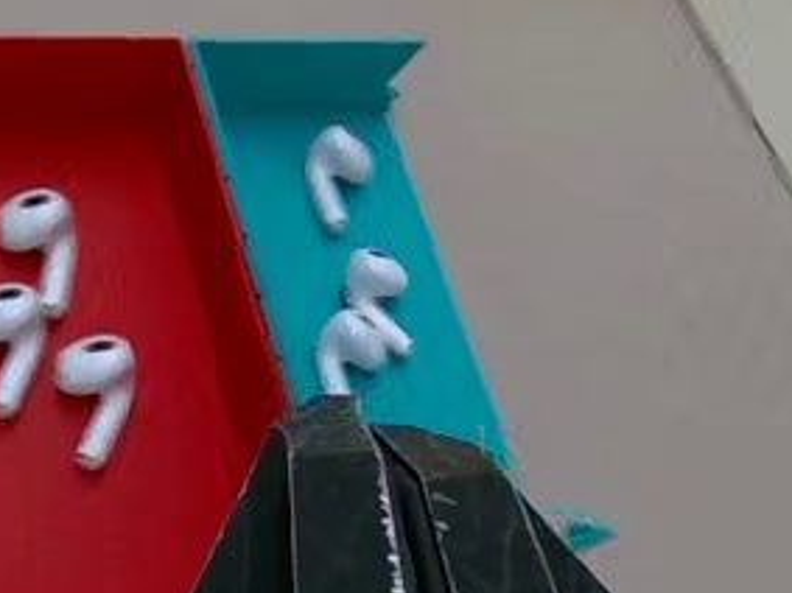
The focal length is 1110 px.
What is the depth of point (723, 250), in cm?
36.8
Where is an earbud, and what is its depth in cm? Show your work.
Pixel: (96, 365)
Edge pixels: (96, 337), (96, 468)
Apparent size = 468 - 337 = 131 px
Real size ~ 3.1 cm
Depth = focal length * real size / apparent size = 1110 * 3.1 / 131 = 26.3 cm
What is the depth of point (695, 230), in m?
0.367
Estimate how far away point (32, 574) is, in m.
0.241
